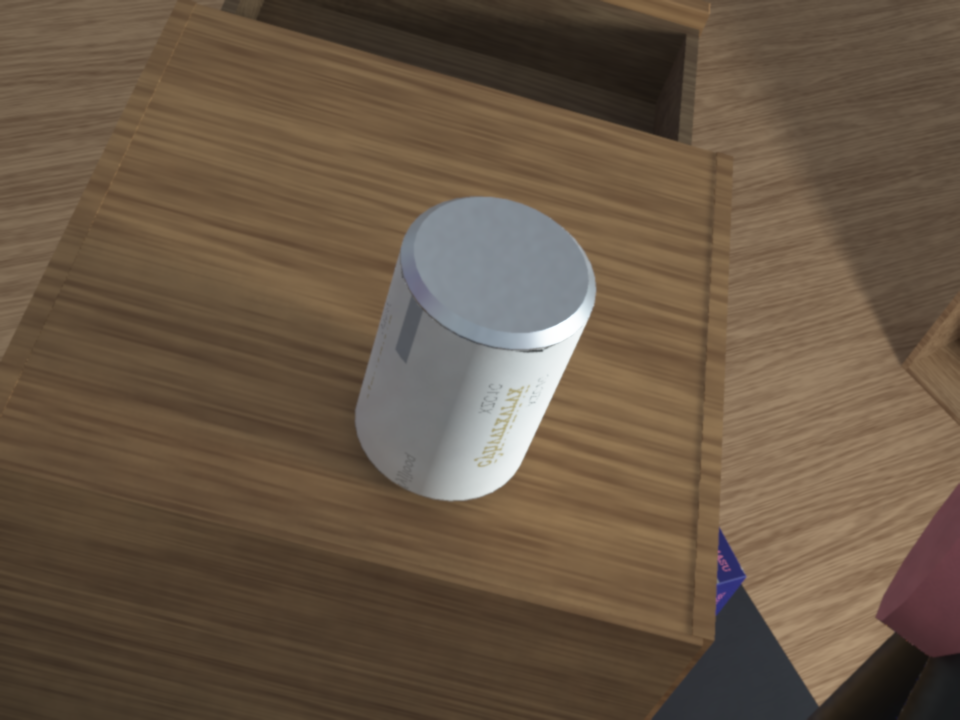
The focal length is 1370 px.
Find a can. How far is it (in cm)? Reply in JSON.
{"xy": [471, 345], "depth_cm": 48.2}
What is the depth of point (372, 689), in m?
0.622
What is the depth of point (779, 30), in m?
2.934
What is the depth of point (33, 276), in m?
2.073
